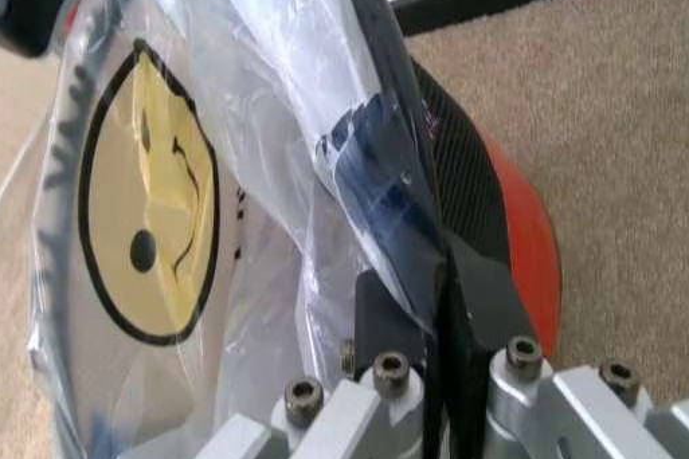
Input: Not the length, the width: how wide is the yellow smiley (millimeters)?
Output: 64 mm
